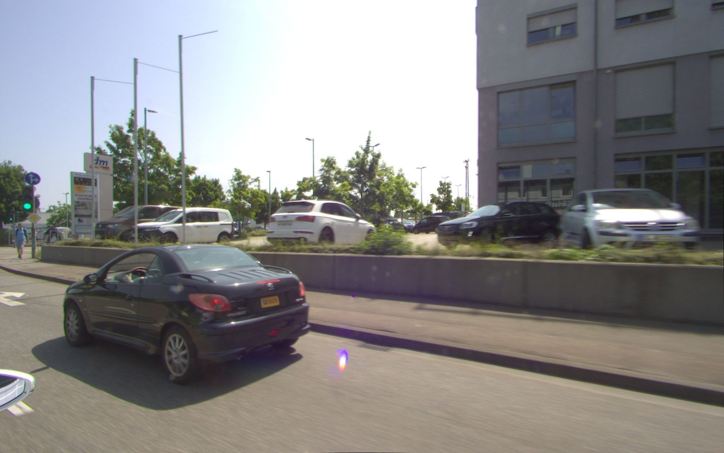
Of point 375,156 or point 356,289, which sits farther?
point 375,156

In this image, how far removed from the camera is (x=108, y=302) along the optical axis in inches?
173

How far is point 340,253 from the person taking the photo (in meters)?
8.97

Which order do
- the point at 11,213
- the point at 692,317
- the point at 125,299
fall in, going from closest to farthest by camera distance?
1. the point at 125,299
2. the point at 692,317
3. the point at 11,213

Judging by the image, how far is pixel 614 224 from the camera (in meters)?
6.93

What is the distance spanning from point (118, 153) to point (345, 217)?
914 inches

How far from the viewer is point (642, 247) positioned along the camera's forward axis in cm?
634

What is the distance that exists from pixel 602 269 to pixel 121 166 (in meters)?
29.1

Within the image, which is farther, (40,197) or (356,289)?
(40,197)

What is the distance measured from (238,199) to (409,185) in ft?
52.7

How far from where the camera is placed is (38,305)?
25.0 feet

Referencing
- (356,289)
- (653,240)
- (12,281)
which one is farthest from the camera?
(12,281)

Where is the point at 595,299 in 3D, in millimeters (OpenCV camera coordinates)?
(3832, 1036, 6079)

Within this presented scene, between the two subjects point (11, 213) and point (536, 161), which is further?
point (11, 213)

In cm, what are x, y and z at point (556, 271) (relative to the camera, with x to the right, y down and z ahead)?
(335, 64, 639)

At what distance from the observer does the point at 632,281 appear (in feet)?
19.1

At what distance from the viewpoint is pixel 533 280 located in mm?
6579

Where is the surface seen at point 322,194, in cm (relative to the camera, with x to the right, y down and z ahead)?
(-268, -253, 2478)

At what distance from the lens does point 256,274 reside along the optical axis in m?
4.31

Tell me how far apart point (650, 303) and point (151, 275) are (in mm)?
7319

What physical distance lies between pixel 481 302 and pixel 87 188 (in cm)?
1978

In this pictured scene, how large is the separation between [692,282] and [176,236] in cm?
1662

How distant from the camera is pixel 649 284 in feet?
18.7
